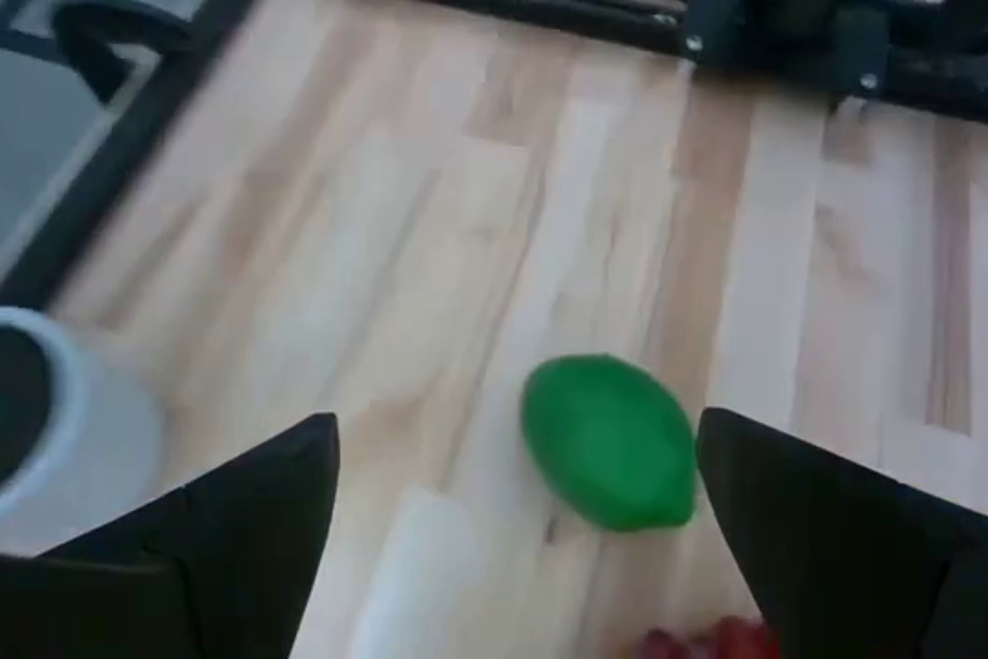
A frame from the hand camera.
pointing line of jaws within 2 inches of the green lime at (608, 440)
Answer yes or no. No
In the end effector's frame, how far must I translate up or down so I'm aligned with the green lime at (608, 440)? Down by 2.6 inches
